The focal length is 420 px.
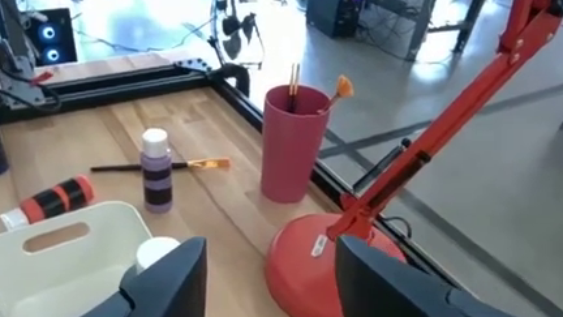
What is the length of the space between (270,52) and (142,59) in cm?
251.4

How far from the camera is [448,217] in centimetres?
190.1

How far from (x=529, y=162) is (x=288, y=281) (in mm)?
2336

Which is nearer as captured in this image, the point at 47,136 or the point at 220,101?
the point at 47,136

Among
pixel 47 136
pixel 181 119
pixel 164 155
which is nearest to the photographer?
pixel 164 155

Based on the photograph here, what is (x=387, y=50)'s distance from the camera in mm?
3544

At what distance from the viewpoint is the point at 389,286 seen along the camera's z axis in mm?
81

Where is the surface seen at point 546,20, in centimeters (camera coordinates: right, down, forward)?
(20.6, -10.7, 35.8)

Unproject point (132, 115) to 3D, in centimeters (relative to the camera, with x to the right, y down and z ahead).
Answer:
(-23.7, -6.8, 65.9)

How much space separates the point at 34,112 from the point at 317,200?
0.45 metres

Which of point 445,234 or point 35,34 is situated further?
point 35,34

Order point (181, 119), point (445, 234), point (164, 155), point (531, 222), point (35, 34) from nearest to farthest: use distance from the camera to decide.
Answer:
point (164, 155), point (181, 119), point (445, 234), point (531, 222), point (35, 34)

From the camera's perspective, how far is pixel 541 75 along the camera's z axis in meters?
3.36

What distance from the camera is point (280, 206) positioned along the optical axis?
1.731 ft

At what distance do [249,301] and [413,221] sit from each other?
61.52 inches

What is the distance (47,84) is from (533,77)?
136.40 inches

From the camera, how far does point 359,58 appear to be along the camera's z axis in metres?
3.36

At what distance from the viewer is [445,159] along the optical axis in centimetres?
228.0

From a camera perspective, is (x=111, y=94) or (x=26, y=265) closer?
(x=26, y=265)

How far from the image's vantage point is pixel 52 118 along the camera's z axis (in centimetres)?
62.8

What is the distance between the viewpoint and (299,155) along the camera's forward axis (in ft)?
1.62

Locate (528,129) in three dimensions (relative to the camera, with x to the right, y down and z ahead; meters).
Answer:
(1.446, -0.163, 2.649)

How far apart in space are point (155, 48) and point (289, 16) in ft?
4.85
